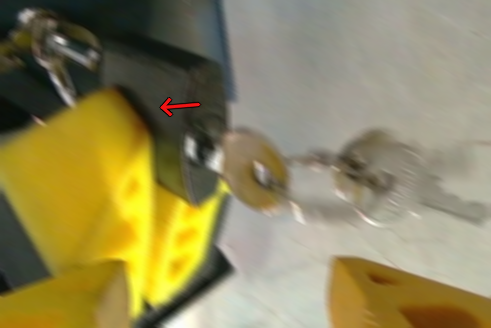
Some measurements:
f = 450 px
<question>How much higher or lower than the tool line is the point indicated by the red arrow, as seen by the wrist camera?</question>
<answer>34 mm up.</answer>
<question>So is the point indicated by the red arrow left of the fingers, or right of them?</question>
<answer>Left.</answer>
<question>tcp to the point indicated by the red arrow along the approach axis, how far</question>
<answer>13 mm.</answer>
